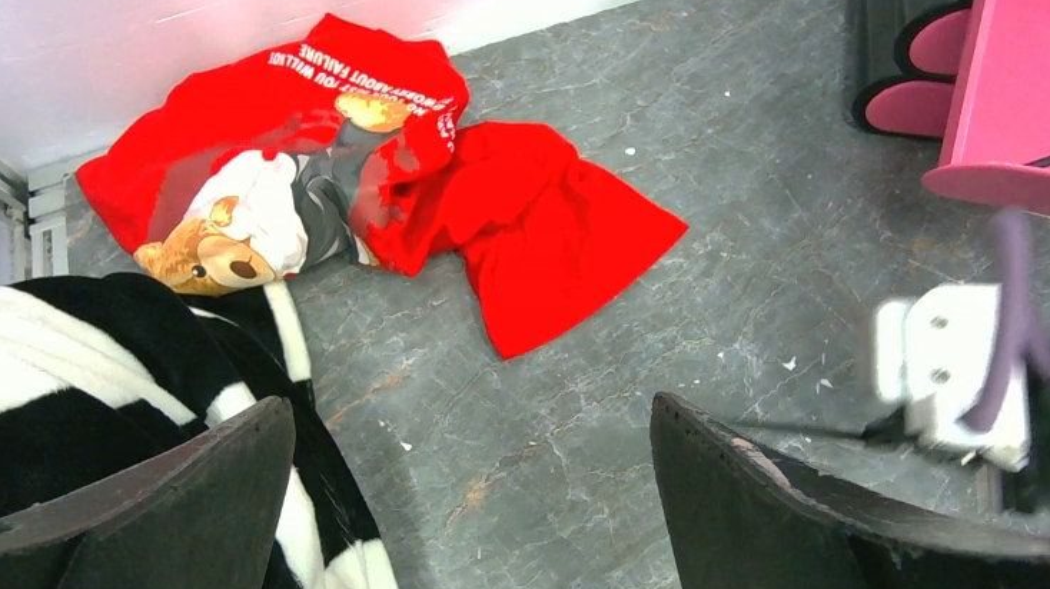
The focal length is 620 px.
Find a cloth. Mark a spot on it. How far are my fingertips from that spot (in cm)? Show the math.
Where the fingertips would meet: pixel (469, 409), depth: about 14.9 cm
Cloth: pixel (322, 122), depth: about 44.8 cm
Ahead = object depth - fingertip depth = 44.8 - 14.9 = 29.9 cm
Right of the fingertips: about -11.0 cm
Down from the fingertips: about -17.1 cm
Total distance = sqrt(ahead^2 + right^2 + down^2) = sqrt(29.9^2 + (-11.0)^2 + (-17.1)^2) = 36.2 cm
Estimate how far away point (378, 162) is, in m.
0.386
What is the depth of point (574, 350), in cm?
43.7
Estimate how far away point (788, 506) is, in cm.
8.2
